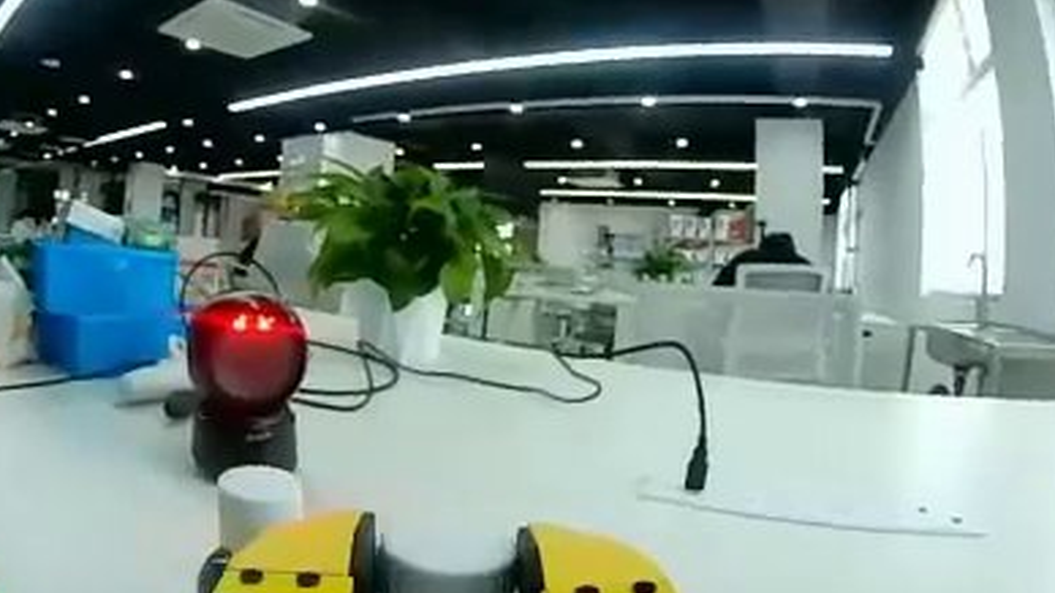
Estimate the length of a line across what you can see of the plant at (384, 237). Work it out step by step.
Actual span: about 26.8 cm
Edges: (320, 240), (502, 232)
Span in pixels = sqrt((502 - 320)^2 + (240 - 232)^2) = 182 px
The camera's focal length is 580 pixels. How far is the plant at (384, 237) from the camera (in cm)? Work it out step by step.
Distance = focal length * actual span / span in pixels = 580 * 26.8 / 182 = 85.4 cm
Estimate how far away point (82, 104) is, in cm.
509.9
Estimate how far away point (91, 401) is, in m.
0.473
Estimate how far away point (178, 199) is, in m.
5.101
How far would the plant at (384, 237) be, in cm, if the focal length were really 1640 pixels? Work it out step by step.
Distance = focal length * actual span / span in pixels = 1640 * 26.8 / 182 = 241.5 cm
